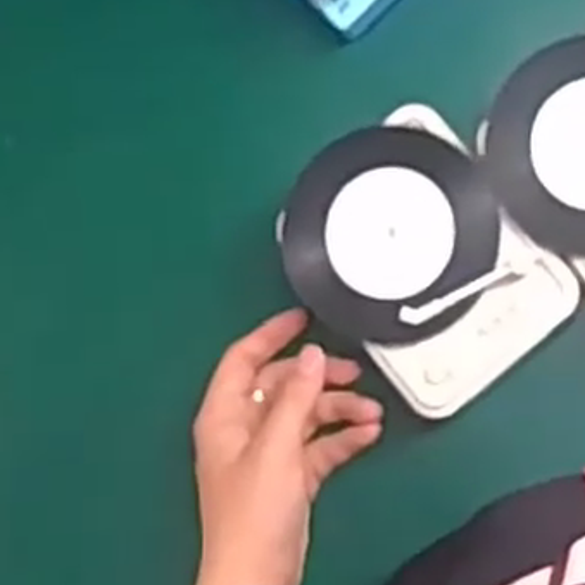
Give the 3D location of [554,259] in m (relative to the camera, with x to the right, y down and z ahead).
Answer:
(0.120, -0.015, 0.565)

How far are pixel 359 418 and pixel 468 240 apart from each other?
0.104 metres

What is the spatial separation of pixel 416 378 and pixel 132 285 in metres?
0.363

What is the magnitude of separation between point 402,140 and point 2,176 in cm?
33.7

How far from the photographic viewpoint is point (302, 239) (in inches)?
23.18

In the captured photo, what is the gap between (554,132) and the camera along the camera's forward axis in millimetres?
563

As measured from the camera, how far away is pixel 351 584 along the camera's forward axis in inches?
23.48

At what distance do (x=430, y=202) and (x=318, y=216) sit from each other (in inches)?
2.10

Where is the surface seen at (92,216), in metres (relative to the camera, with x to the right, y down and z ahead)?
(-0.138, -0.053, 0.880)

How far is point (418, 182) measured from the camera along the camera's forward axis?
1.910ft

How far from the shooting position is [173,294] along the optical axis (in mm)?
912

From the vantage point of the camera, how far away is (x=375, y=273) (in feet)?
1.908

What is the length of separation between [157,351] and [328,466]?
0.324 metres

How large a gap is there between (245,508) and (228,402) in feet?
0.202

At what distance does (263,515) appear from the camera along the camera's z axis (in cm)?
56.7

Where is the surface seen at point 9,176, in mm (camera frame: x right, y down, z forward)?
(-182, -75, 825)

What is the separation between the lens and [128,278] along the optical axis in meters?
0.897

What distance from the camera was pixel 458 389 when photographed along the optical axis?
22.82 inches
